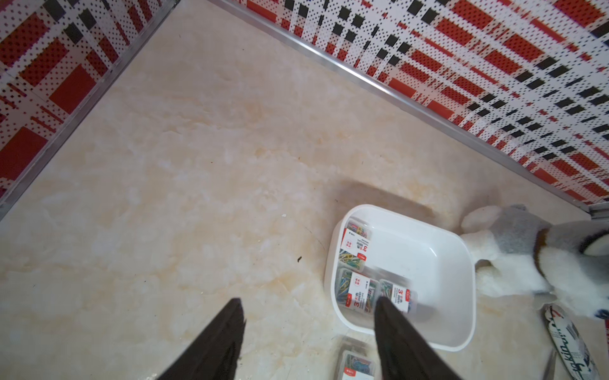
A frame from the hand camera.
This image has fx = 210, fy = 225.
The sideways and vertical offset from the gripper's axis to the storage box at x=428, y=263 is 230 mm right and 215 mm down.
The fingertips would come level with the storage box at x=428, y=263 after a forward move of 239 mm.
